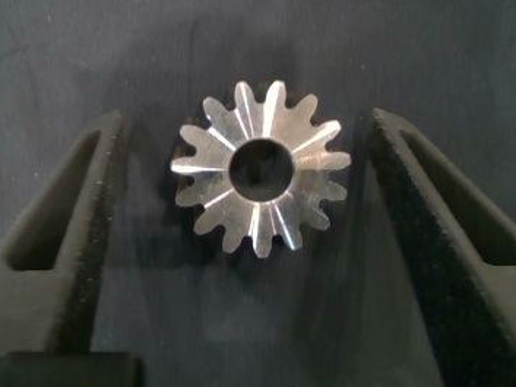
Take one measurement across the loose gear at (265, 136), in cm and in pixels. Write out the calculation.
Real size ≈ 3.8 cm
Endpoints: (249, 236), (275, 82)
Apparent size = √((275 − 249)² + (236 − 82)²) = 156 px
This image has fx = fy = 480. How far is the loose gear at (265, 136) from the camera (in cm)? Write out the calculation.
Depth = focal length × real size / apparent size = 480 × 3.8 / 156 = 11.7 cm
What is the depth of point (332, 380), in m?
0.14
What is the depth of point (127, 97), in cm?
13.3
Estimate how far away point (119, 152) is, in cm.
11.7
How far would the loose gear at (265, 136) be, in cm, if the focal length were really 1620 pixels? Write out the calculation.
Depth = focal length × real size / apparent size = 1620 × 3.8 / 156 = 39.5 cm
